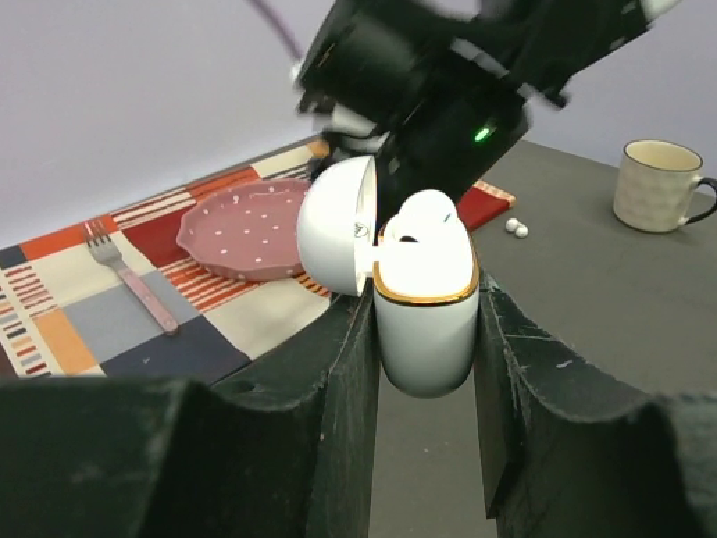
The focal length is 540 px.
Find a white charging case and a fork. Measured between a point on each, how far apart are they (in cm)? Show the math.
White charging case: pixel (421, 263), depth ≈ 11.1 cm
Fork: pixel (103, 249), depth ≈ 58.6 cm
Difference across the image ≈ 34.9 cm
Depth difference = 58.6 - 11.1 = 47.5 cm
Straight-line distance = sqrt(difference across the image^2 + depth difference^2) = sqrt(34.9^2 + 47.5^2) = 58.9 cm
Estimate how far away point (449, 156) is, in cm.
28.7
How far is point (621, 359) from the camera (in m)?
0.471
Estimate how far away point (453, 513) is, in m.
0.350
